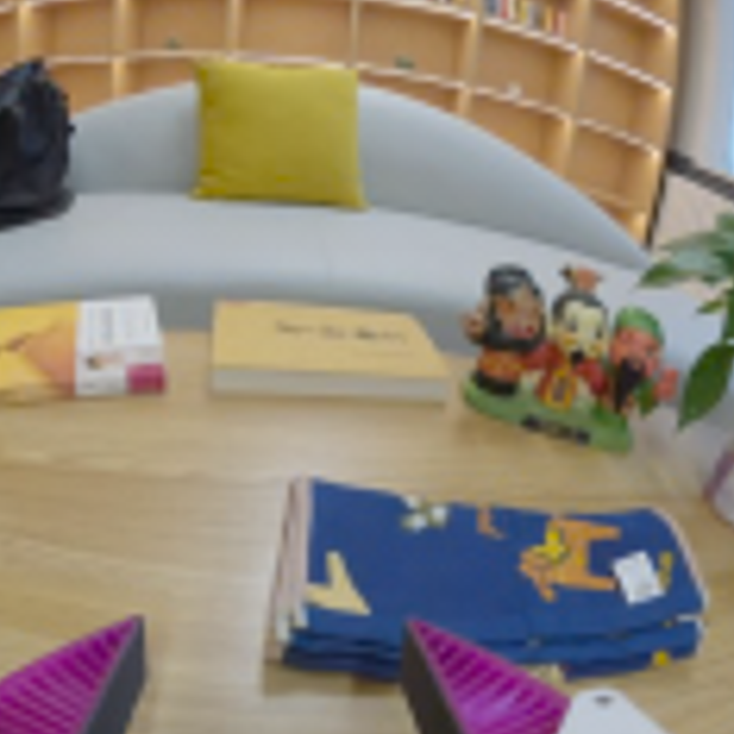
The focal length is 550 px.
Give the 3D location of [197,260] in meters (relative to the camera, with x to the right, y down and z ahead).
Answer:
(-0.264, -0.174, 0.836)

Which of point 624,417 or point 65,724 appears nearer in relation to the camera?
point 65,724

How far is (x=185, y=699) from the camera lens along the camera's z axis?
20.8 centimetres

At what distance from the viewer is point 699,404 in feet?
1.41

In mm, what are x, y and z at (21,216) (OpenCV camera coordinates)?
(-657, -315, 892)

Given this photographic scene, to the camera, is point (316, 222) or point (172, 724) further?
point (316, 222)

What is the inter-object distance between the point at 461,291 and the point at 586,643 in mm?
722

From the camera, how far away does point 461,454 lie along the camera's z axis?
1.386 ft

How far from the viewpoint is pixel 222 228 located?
1.00 metres

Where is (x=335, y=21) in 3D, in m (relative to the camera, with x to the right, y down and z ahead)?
(-0.079, -1.711, 2.319)

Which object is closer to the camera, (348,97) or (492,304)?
(492,304)

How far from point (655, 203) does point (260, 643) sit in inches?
128.14

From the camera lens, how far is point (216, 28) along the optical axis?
2.29 m

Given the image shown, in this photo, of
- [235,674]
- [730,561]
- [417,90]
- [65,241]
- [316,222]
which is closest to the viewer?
[235,674]

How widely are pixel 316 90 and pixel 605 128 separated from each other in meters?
2.14

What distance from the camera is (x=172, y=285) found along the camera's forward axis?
805 millimetres

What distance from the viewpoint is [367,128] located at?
4.327 ft

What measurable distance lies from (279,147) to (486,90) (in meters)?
1.77

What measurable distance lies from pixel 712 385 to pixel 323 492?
14.47 inches

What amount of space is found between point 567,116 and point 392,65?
0.94 meters

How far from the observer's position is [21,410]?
1.191ft

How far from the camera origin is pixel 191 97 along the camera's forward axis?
1216 millimetres

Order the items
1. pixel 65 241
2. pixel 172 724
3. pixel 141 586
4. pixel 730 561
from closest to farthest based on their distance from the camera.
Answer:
pixel 172 724
pixel 141 586
pixel 730 561
pixel 65 241
